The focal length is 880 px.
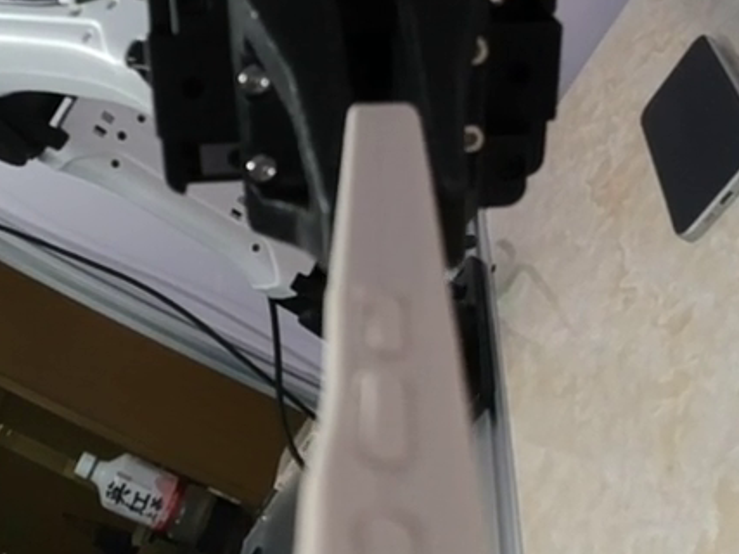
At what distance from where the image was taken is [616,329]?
0.473m

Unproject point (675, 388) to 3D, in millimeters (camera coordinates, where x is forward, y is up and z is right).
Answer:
(392, -52, 140)

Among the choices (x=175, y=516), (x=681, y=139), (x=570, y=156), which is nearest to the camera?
(x=681, y=139)

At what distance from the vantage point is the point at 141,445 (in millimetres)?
1782

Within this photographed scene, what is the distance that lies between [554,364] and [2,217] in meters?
0.638

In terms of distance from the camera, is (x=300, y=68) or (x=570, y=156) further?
(x=570, y=156)

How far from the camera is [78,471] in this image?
106.7 cm

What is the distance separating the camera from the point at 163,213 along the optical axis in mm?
571

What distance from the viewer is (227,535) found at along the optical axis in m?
1.112

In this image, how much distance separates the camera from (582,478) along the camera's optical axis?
43.1cm

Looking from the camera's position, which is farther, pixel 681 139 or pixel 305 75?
pixel 681 139

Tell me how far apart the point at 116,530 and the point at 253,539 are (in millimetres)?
5116

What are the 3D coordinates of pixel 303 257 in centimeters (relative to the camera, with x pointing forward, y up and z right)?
(60.2, 1.4, -4.5)

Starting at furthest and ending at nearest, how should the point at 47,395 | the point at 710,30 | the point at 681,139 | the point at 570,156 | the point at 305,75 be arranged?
the point at 47,395, the point at 570,156, the point at 710,30, the point at 681,139, the point at 305,75

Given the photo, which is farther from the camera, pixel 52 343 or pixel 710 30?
pixel 52 343

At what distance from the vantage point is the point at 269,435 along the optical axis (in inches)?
72.31

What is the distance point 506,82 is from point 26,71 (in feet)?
0.972

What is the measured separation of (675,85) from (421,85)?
0.413 m

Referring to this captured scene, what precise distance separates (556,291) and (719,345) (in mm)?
204

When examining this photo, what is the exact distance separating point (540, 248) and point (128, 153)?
0.979 feet

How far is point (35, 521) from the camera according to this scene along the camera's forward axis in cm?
547.2

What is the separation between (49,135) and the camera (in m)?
0.520

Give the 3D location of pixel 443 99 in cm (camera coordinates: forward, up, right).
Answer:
(15.6, 3.2, 1.3)
